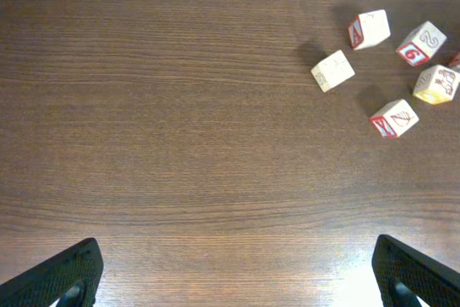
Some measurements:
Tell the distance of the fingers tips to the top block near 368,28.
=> around 12 inches
